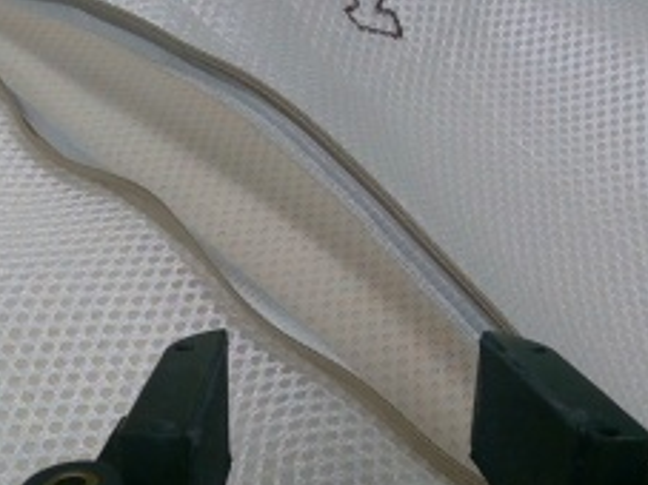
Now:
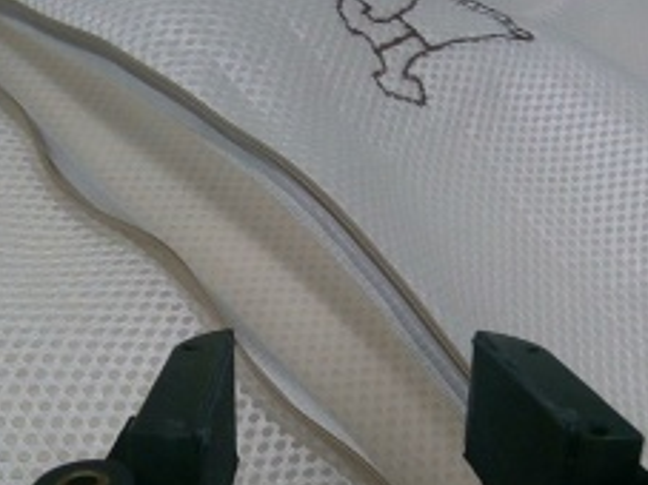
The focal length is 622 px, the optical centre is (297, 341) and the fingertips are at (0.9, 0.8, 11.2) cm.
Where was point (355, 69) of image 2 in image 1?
[326, 5]
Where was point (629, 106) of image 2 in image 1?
[614, 22]
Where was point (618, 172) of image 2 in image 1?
[607, 88]
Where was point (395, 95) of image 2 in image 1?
[369, 29]
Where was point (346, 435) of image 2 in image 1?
[355, 370]
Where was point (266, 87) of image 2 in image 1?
[232, 19]
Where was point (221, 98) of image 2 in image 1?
[185, 30]
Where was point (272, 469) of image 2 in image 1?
[277, 407]
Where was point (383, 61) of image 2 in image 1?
out of view
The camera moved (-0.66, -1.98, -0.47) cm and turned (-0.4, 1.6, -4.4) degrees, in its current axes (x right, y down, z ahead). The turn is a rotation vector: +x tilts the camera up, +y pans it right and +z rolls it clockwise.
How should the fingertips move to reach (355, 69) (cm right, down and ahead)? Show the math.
Match in image 1: (326, 5)
Lens distortion: small
Without the rotation = (326, 5) rotated by (0.4, -1.6, 4.4) degrees = (335, 2)
Shift in y = 2 - 69 = -67 px
Pixels from centre = 2 - 341 = -339 px
Depth = (focal length * move down - pixels from centre * move ahead) / shift = (622 * (-1.98) - (-339) * (-0.47)) / (-67) = (-1231.56 - 159.33) / (-67) = -1390.89 / (-67) = 20.8 cm
Right of the camera = (x - centre x) * depth / focal length = (355 - 297) * 20.8 / 622 = 1.9 cm
Down from the camera = (y - centre y) * depth / focal length = (69 - 341) * 20.8 / 622 = -9.1 cm
From the fingertips = (right, down, depth) - fingertips = (1.9, -9.1, 20.8) - (0.9, 0.8, 11.2) = (1.0, -9.9, 9.6) cm
Between the fingers? no
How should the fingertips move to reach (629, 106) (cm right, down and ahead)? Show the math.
Match in image 1: (614, 22)
Lens distortion: small
Without the rotation = (614, 22) rotated by (0.4, -1.6, 4.4) degrees = (617, 45)
Shift in y = 45 - 106 = -61 px
Pixels from centre = 45 - 341 = -296 px
Depth = (focal length * move down - pixels from centre * move ahead) / shift = (622 * (-1.98) - (-296) * (-0.47)) / (-61) = (-1231.56 - 139.12) / (-61) = -1370.68 / (-61) = 22.5 cm
Right of the camera = (x - centre x) * depth / focal length = (629 - 297) * 22.5 / 622 = 12.0 cm
Down from the camera = (y - centre y) * depth / focal length = (106 - 341) * 22.5 / 622 = -8.5 cm
From the fingertips = (right, down, depth) - fingertips = (12.0, -8.5, 22.5) - (0.9, 0.8, 11.2) = (11.1, -9.3, 11.3) cm
Between the fingers? no
